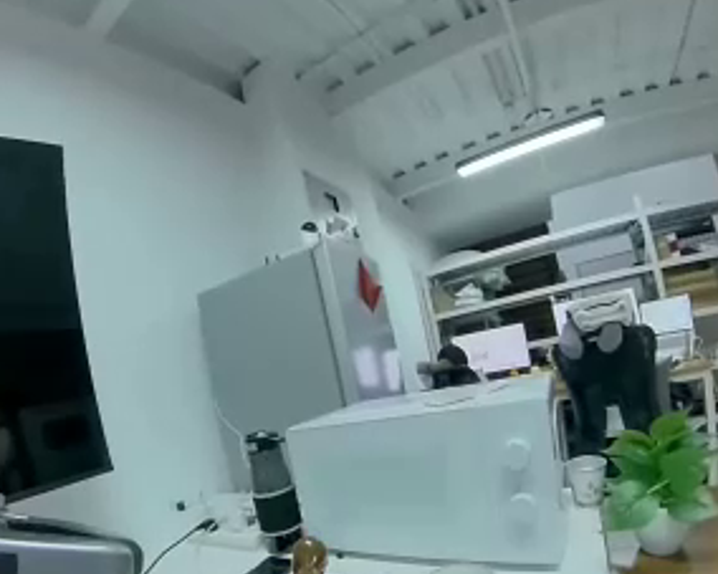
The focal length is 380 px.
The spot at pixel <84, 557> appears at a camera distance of 5 in.
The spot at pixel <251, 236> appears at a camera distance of 71 in.
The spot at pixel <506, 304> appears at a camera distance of 139 in.
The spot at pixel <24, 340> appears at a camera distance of 21 in.
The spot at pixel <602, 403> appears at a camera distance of 68 in.
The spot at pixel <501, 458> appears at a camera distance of 19 in.
